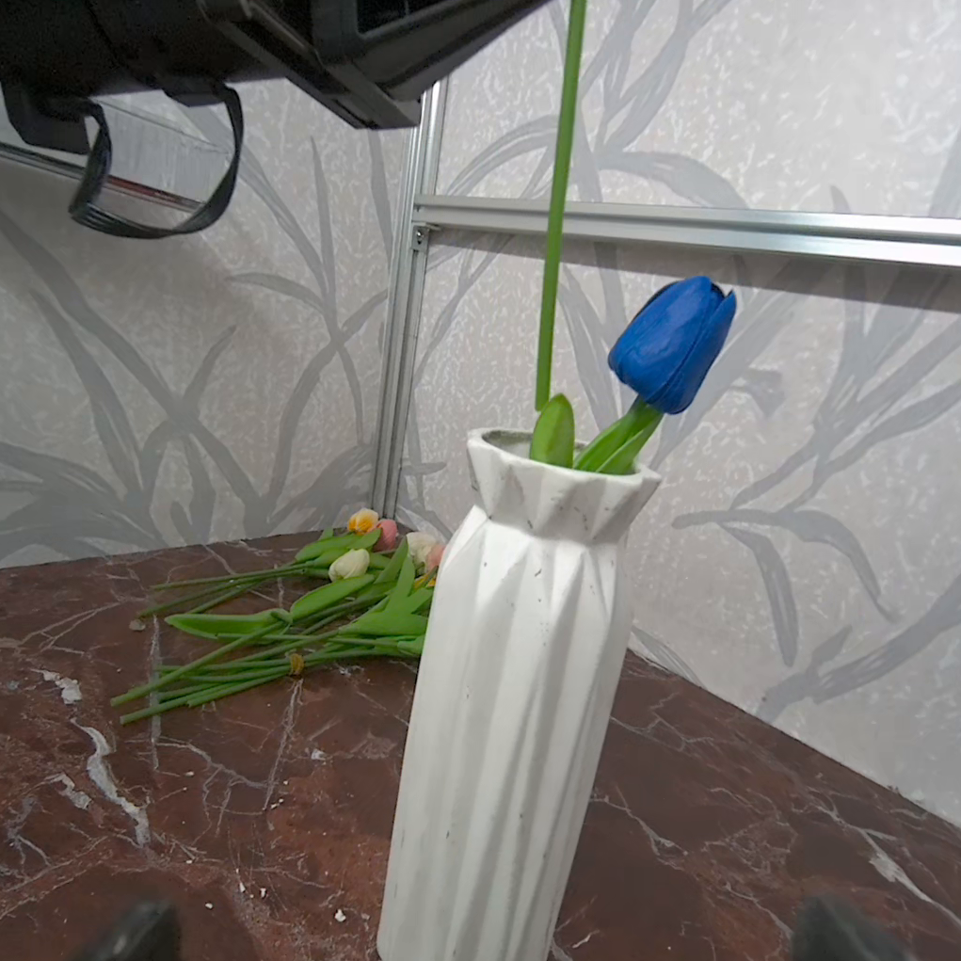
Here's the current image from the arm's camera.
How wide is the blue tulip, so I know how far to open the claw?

30 mm.

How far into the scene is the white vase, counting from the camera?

223 mm.

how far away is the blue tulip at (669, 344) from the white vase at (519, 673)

116 mm.

